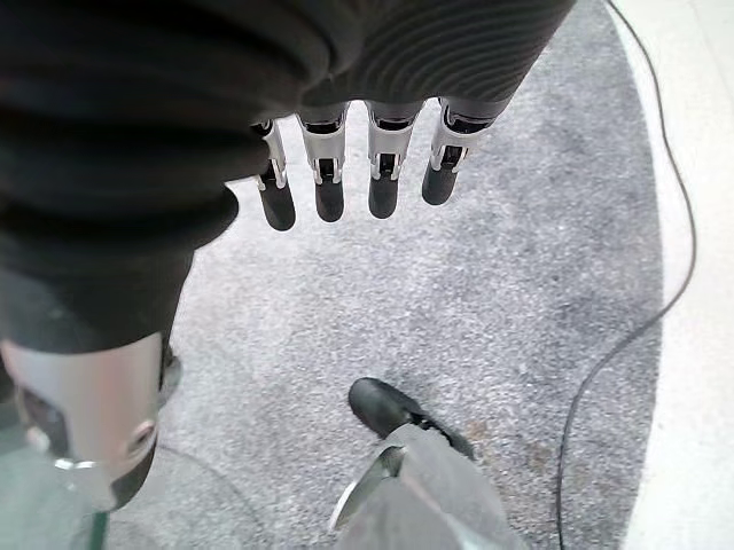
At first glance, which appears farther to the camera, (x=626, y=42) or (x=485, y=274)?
(x=626, y=42)

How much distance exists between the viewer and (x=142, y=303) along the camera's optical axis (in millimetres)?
54

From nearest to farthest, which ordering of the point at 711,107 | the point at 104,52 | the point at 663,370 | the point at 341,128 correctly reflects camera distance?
the point at 104,52, the point at 341,128, the point at 663,370, the point at 711,107

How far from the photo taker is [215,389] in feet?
1.989

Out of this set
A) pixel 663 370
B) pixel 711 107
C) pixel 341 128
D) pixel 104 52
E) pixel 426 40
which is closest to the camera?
pixel 104 52

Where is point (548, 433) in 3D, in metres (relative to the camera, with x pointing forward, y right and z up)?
(0.525, 0.285, -0.198)

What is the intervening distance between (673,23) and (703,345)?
728 millimetres

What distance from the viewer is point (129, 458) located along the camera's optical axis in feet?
0.228

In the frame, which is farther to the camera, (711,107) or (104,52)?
(711,107)

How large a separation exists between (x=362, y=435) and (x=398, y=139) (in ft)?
1.631

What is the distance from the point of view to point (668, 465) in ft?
1.624

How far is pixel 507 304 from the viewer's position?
1.938 feet

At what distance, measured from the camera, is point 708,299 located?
22.18 inches

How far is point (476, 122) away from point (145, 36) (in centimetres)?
11.8

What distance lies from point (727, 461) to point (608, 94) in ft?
2.178

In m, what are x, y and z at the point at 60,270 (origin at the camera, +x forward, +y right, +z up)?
(0.043, -0.035, 0.003)

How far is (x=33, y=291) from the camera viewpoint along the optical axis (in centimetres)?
4.4

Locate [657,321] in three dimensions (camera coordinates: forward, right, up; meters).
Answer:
(0.560, 0.474, -0.038)

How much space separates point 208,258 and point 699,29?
1.147m

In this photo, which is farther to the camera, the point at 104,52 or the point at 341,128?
the point at 341,128

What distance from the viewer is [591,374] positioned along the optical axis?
54.6 centimetres

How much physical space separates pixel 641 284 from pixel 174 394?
784 mm

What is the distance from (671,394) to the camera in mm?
524
